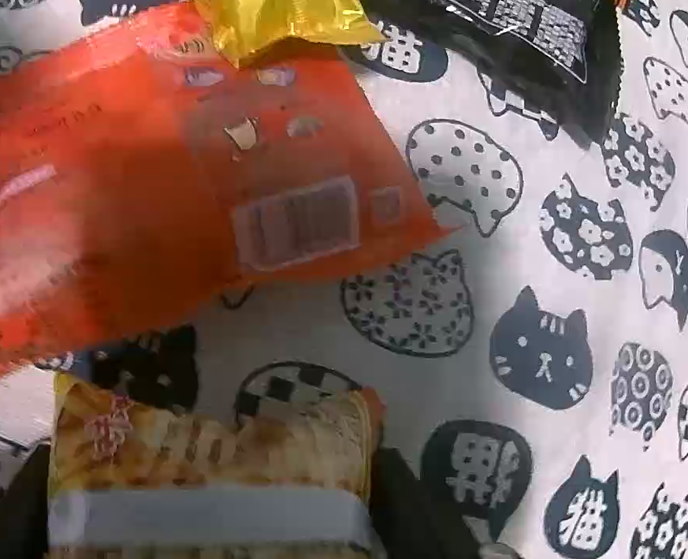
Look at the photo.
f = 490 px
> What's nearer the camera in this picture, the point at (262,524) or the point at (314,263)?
The point at (262,524)
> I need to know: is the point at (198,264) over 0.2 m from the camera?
No
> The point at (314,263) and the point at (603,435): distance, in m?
0.114 m
